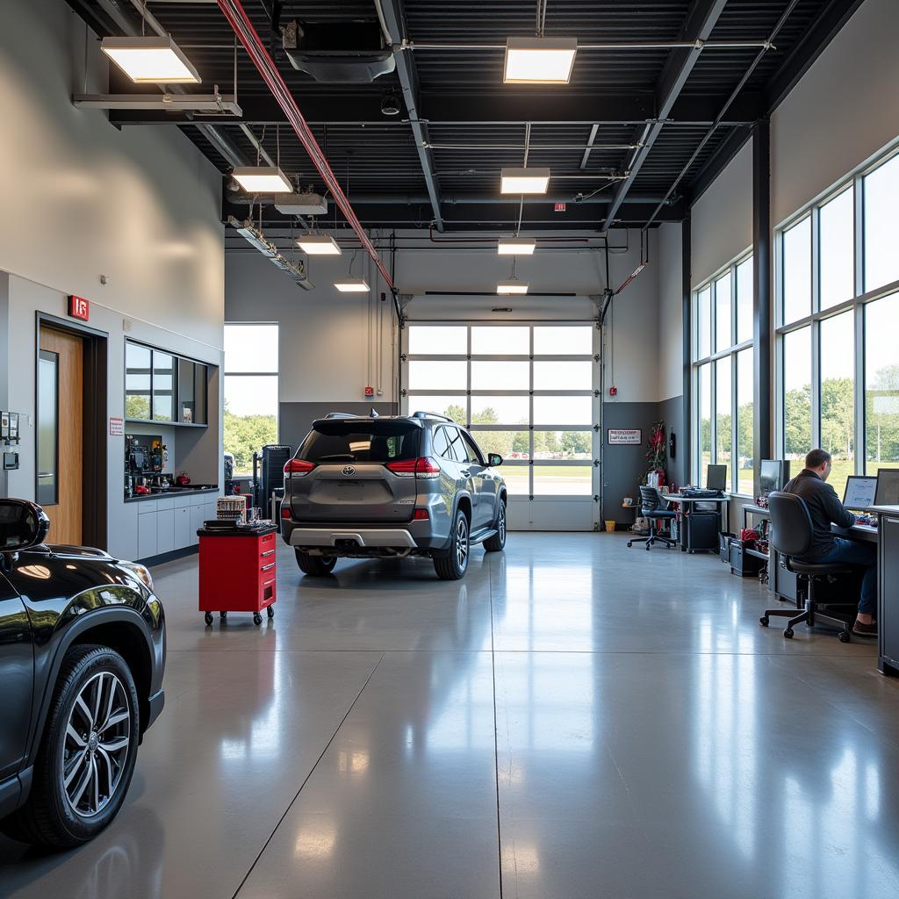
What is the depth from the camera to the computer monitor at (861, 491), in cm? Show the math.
Edge pixels: (859, 475), (859, 511)
True span across the view ≈ 29.4 cm
Span in the image = 511 - 475 = 36 px
Focal length ≈ 780 px
Depth = focal length * true span / span in the image = 780 * 29.4 / 36 = 637.0 cm
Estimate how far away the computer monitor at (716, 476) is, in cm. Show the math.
Edge pixels: (716, 464), (716, 491)
True span across the view ≈ 38.2 cm
Span in the image = 491 - 464 = 27 px
Depth = focal length * true span / span in the image = 780 * 38.2 / 27 = 1103.6 cm
